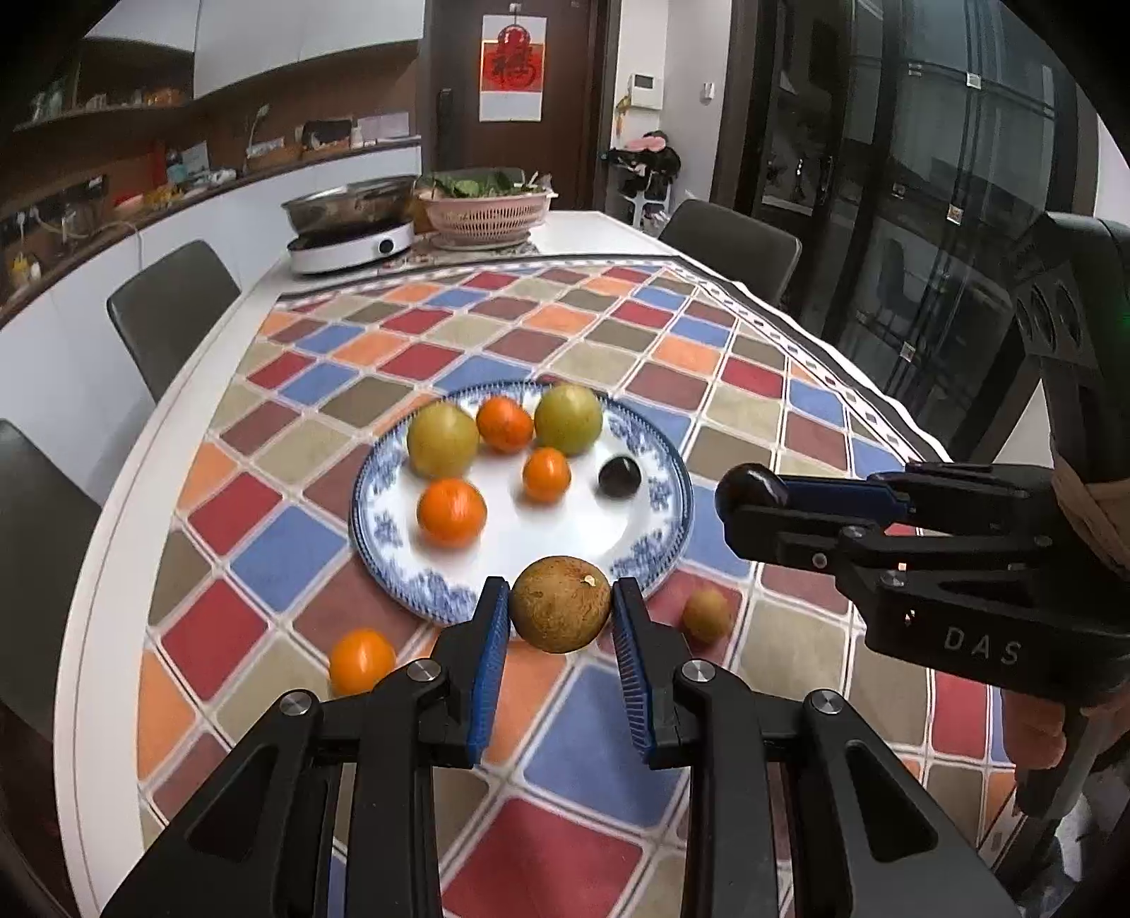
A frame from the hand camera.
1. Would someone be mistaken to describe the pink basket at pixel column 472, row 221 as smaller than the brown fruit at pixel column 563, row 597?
yes
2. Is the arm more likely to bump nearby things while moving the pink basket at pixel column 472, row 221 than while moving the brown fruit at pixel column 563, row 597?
yes
